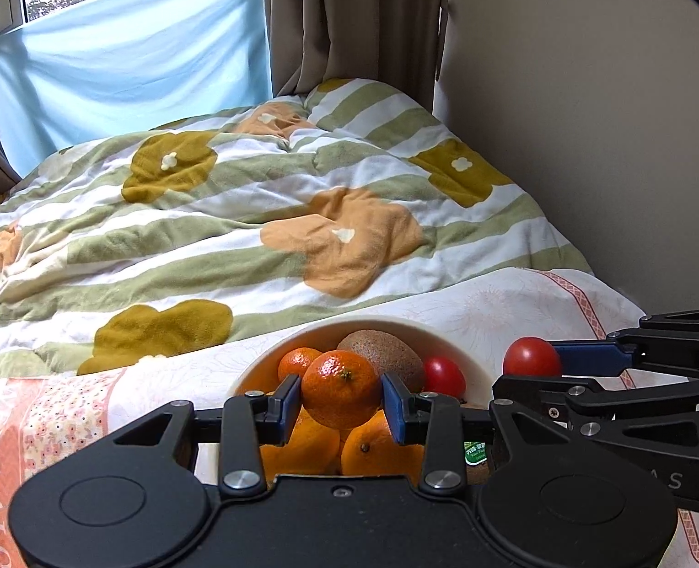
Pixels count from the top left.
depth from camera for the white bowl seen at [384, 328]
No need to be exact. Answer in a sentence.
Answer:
The picture puts the white bowl seen at [384, 328] at a depth of 9in.
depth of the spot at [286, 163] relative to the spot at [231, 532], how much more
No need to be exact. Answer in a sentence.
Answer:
The depth of the spot at [286, 163] exceeds that of the spot at [231, 532] by 25in.
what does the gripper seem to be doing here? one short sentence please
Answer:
it seems to be picking up or putting down a piece of fruit at a bowl.
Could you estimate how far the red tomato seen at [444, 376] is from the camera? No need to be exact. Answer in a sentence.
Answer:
The red tomato seen at [444, 376] appears at a camera distance of 9in.
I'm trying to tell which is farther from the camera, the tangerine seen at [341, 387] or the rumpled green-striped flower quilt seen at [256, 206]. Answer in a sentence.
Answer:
Between the tangerine seen at [341, 387] and the rumpled green-striped flower quilt seen at [256, 206], the object deeper in the scene is the rumpled green-striped flower quilt.
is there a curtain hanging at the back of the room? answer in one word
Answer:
yes
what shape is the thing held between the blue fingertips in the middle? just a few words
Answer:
round, like a ball
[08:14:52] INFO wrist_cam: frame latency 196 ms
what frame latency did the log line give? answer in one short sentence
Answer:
the frame latency was 196 ms.
